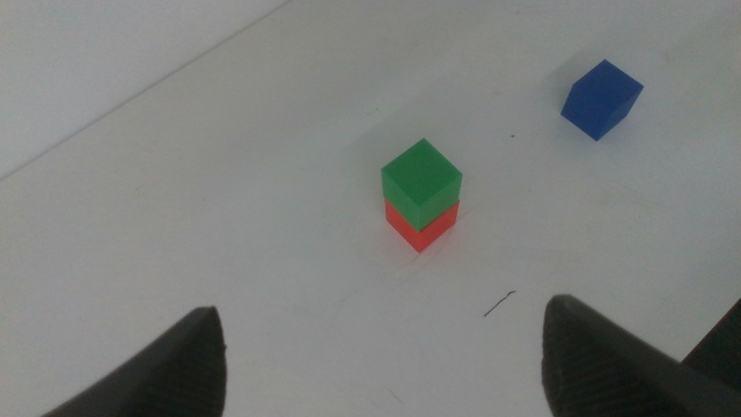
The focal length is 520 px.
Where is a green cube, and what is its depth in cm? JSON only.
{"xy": [420, 177], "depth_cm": 42.7}
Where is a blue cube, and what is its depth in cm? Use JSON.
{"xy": [606, 92], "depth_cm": 51.4}
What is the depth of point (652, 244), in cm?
49.6
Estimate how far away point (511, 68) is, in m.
0.614
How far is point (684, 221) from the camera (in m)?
0.503
